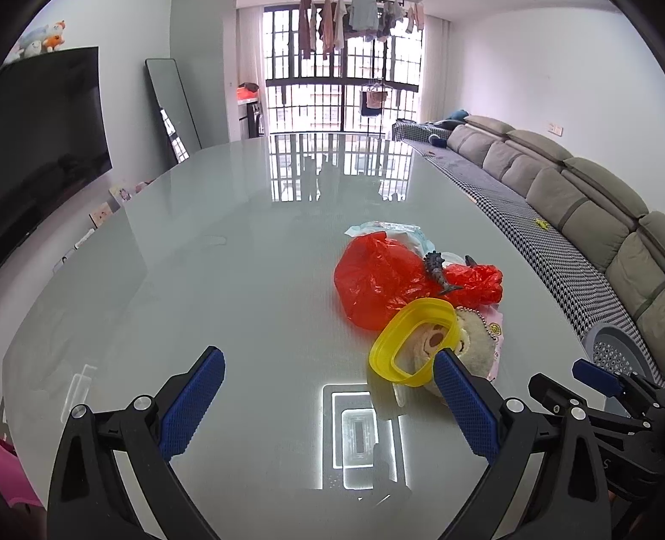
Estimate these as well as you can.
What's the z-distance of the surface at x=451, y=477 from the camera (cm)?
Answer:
12.7 centimetres, roughly.
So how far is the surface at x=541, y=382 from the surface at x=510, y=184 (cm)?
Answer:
Just about 198.3 centimetres.
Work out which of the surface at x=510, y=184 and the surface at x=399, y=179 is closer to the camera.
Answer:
The surface at x=399, y=179 is nearer the lens.
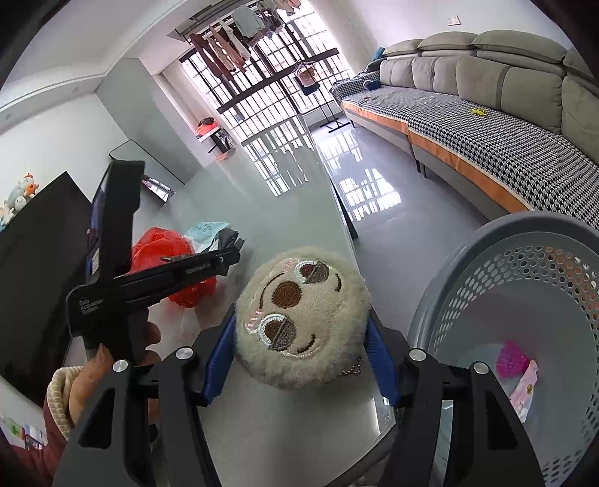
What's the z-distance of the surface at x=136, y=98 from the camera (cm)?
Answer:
145.8 centimetres, roughly.
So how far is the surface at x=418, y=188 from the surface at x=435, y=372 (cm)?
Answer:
Just about 147.4 centimetres.
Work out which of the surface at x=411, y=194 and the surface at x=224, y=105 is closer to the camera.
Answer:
The surface at x=411, y=194 is nearer the lens.
